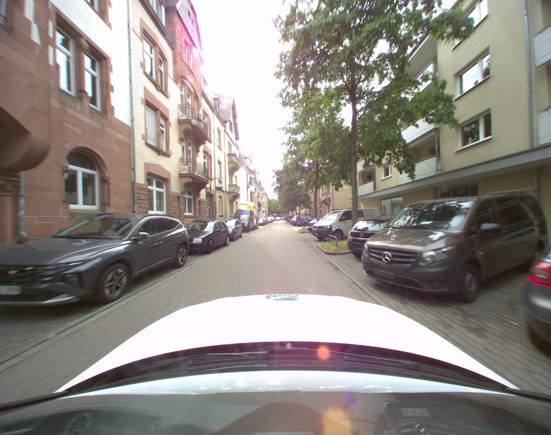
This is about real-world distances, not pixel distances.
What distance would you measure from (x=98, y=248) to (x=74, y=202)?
5431 millimetres

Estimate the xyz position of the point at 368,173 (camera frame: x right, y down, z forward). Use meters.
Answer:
(10.49, -4.99, 24.31)

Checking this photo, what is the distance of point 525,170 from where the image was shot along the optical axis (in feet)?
26.8

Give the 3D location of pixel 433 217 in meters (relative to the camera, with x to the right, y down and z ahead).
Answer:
(4.07, 0.03, 5.45)

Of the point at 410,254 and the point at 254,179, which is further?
the point at 254,179

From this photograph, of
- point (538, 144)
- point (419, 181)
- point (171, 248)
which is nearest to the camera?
point (171, 248)

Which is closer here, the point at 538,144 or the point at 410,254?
the point at 410,254

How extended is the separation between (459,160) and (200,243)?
13706 mm

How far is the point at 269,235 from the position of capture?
59.2 feet

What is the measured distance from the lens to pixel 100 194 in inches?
307

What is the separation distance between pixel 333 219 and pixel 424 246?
8.88 metres

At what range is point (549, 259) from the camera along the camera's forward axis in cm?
193

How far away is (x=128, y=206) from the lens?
8943mm

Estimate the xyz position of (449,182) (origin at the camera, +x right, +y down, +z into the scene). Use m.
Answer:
(9.21, -1.82, 11.18)

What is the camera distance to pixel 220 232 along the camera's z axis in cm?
1027

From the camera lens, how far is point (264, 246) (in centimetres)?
1110

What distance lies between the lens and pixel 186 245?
6860 mm

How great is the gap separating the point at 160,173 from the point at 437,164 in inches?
635

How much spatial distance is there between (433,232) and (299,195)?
1645 inches

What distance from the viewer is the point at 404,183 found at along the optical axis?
13478 millimetres

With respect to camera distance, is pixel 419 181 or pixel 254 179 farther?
pixel 254 179

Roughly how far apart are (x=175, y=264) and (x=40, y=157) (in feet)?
13.4

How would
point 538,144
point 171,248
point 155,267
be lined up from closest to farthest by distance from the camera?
1. point 155,267
2. point 171,248
3. point 538,144
